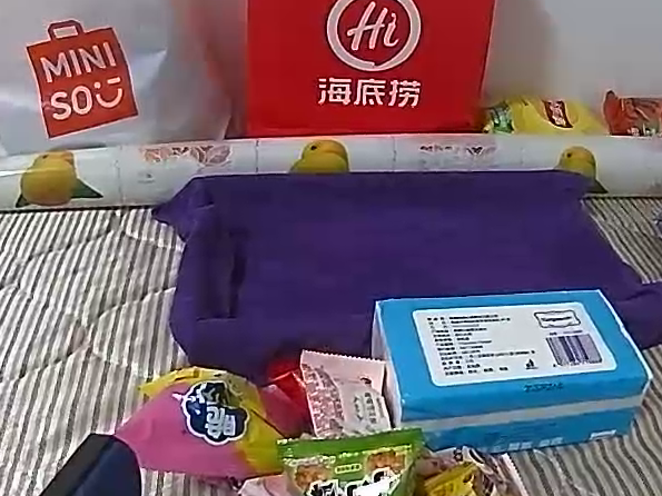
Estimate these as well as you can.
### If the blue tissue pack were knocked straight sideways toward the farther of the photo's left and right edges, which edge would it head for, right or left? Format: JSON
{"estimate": "left"}

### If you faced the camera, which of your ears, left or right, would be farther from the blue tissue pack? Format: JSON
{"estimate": "right"}

